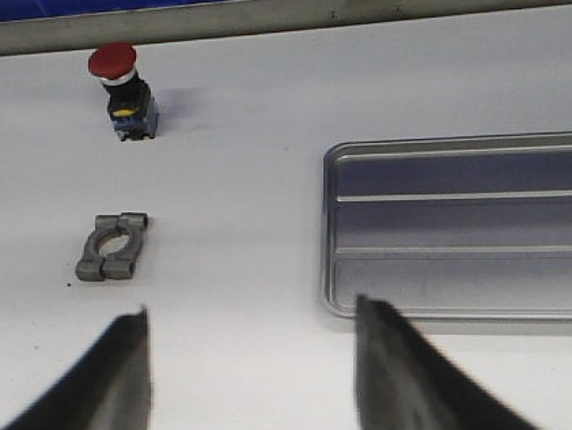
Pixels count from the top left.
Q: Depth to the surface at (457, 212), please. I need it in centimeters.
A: Depth: 45.5 cm.
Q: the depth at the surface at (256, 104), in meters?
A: The camera is 0.551 m from the surface at (256, 104).
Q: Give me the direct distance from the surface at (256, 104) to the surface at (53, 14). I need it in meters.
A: Around 0.231 m, point to point.
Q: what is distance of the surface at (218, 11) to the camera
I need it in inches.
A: Its depth is about 23.5 in.
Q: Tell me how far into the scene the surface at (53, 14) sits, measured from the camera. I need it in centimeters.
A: 62.0 cm or so.
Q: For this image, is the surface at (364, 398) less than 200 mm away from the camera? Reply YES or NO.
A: YES.
